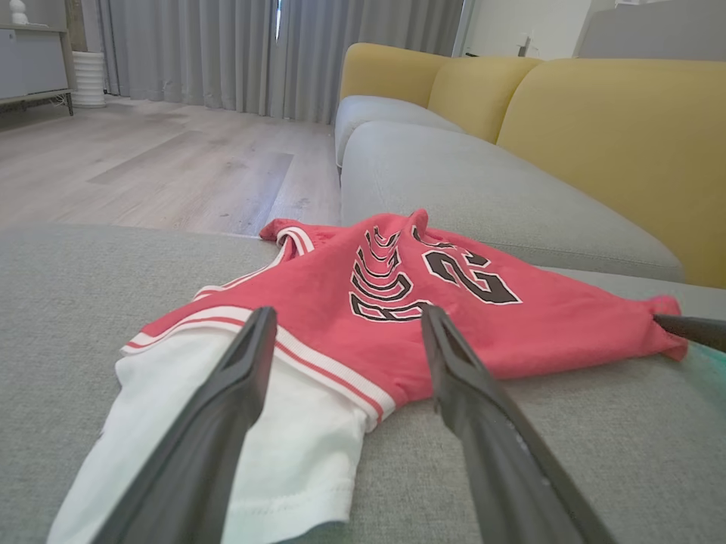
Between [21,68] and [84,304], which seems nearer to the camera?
[84,304]

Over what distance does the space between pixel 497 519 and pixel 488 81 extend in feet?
6.30

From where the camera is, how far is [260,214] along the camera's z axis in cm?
135.8

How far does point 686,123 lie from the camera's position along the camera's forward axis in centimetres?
74.7

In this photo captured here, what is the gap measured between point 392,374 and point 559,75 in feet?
4.55

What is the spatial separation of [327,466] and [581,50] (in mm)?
1999

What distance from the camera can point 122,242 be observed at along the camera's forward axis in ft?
1.05

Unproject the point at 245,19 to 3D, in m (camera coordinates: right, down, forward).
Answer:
(-0.945, -2.037, 2.972)

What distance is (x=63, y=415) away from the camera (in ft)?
0.53

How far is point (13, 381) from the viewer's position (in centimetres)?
17.3

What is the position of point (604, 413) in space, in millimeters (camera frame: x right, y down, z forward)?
(140, 82, 213)

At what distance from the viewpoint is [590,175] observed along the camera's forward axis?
987mm

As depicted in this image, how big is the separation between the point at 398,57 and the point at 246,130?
1.14 m

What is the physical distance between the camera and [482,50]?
8.505 ft

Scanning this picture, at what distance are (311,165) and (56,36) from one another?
5.397 feet

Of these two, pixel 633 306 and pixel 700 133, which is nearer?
pixel 633 306

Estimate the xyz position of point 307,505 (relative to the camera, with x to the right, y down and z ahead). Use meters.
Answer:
(-0.021, 0.089, 0.135)

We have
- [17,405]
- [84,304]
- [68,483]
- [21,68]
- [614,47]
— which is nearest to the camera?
[68,483]

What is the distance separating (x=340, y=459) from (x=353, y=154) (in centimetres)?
107.0

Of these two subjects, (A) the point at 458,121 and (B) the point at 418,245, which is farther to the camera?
(A) the point at 458,121

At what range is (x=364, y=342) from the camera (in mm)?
206

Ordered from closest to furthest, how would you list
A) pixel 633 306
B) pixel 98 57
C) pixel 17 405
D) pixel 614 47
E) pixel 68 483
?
pixel 68 483, pixel 17 405, pixel 633 306, pixel 614 47, pixel 98 57

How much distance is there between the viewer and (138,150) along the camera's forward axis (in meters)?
1.80
